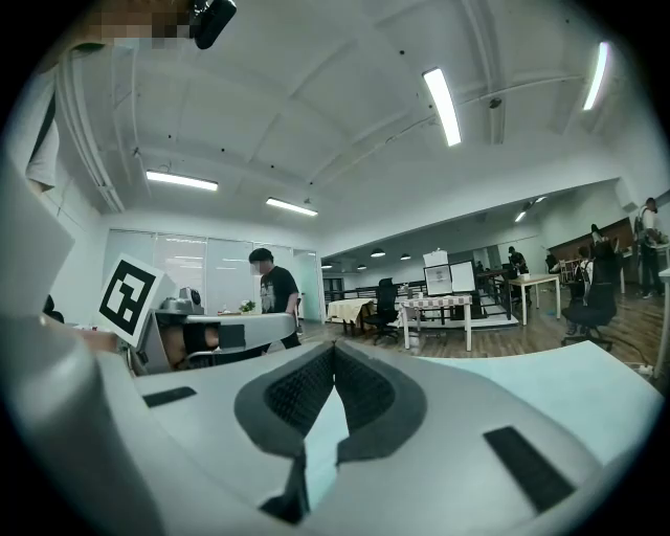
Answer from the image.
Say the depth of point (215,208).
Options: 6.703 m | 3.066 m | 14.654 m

3.066 m

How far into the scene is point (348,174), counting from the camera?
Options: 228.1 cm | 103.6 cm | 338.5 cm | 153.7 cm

338.5 cm

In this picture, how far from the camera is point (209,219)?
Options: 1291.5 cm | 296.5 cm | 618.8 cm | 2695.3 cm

296.5 cm

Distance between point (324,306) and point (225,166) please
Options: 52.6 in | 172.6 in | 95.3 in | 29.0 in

172.6 in

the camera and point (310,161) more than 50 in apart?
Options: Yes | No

Yes

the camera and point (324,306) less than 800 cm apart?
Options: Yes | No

Yes

